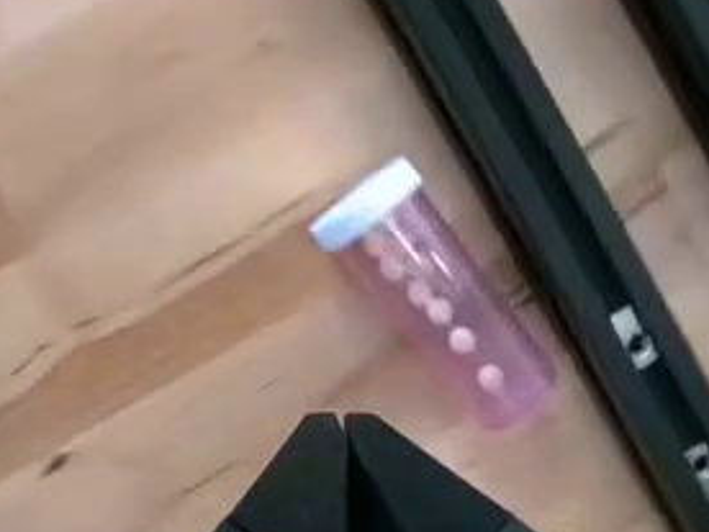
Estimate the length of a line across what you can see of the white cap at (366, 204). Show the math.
Actual size ≈ 3.0 cm
Edges: (319, 245), (411, 167)
Size in the image = √((411 - 319)² + (245 - 167)²) = 121 px
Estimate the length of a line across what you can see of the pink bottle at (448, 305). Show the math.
Actual size ≈ 7.2 cm
Edges: (352, 189), (536, 410)
Size in the image = √((536 - 352)² + (410 - 189)²) = 288 px
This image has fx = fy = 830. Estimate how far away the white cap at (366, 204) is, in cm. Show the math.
Distance = focal length · actual size / size in the image = 830 · 3.0 / 121 = 20.6 cm
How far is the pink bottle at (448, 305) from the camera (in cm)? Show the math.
Distance = focal length · actual size / size in the image = 830 · 7.2 / 288 = 20.8 cm
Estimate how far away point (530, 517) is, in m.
0.209
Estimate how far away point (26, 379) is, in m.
0.203
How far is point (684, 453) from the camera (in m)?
0.191
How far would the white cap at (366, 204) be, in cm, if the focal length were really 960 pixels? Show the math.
Distance = focal length · actual size / size in the image = 960 · 3.0 / 121 = 23.8 cm
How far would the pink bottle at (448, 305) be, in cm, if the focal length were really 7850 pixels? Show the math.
Distance = focal length · actual size / size in the image = 7850 · 7.2 / 288 = 196.2 cm
